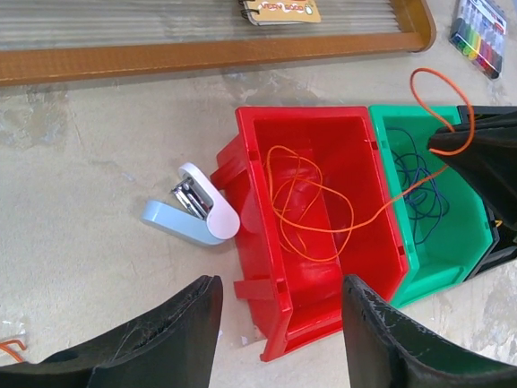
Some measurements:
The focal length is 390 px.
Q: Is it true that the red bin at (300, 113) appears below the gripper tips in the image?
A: no
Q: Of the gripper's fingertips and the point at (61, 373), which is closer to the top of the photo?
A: the gripper's fingertips
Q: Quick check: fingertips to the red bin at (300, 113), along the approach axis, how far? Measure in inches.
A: 6.6
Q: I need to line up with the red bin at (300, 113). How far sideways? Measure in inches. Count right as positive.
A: 0.3
